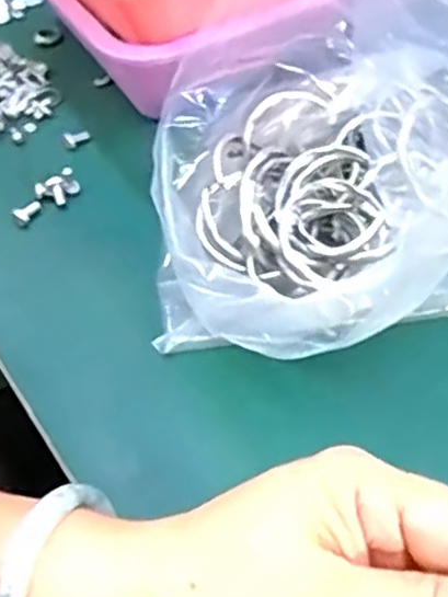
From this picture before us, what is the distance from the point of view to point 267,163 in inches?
14.81

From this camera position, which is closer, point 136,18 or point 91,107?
point 136,18

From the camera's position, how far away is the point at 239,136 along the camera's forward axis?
372mm

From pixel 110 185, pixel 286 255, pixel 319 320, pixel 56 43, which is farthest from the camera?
pixel 56 43

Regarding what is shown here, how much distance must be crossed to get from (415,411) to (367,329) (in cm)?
13.3

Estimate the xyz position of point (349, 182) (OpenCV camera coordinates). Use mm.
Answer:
(67, -62, 376)

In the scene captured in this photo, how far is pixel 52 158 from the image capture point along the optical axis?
0.476m

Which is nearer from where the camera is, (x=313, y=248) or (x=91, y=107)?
(x=313, y=248)

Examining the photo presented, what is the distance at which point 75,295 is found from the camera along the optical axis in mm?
447

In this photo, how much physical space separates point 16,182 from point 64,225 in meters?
0.041

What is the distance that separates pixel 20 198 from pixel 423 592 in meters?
0.348

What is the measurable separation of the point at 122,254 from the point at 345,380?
0.161 m

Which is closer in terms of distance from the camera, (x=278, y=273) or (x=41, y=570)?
(x=41, y=570)

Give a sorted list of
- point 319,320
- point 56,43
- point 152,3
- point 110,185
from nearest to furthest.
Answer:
1. point 319,320
2. point 152,3
3. point 110,185
4. point 56,43

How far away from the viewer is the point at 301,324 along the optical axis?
30.8 centimetres

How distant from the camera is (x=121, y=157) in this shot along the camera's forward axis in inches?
19.53

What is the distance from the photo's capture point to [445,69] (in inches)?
16.07

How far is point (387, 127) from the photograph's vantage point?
1.293ft

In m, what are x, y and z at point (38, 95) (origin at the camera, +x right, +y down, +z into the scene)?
(-0.134, -0.147, 0.516)

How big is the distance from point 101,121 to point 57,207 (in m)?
0.088

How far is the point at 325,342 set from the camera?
1.003 ft

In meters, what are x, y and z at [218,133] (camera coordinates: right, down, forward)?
(-0.003, -0.084, 0.361)

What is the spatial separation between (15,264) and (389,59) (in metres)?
0.253
